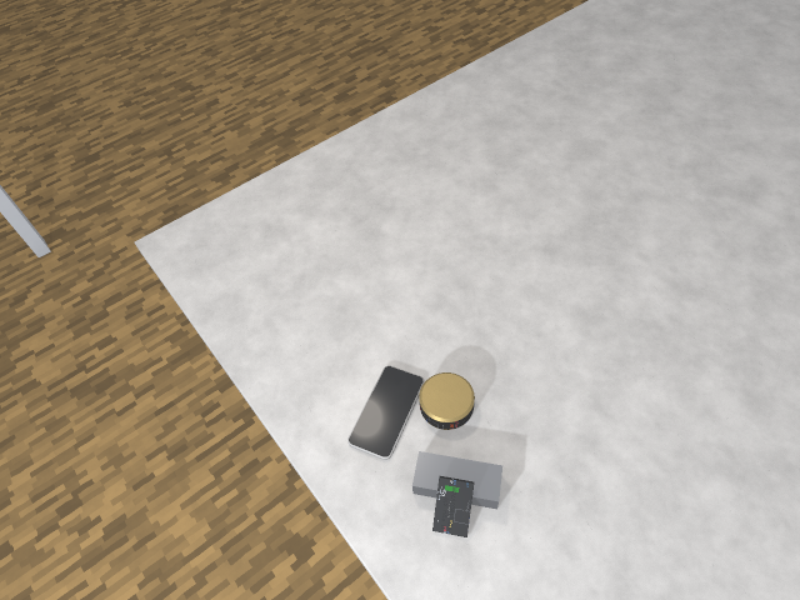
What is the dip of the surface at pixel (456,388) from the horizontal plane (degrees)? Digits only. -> 0
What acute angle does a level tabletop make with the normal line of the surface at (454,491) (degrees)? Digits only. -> 52
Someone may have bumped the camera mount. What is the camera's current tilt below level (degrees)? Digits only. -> 53
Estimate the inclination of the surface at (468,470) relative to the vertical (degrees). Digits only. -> 90
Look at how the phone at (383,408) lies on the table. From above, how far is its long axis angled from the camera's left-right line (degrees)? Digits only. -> 67
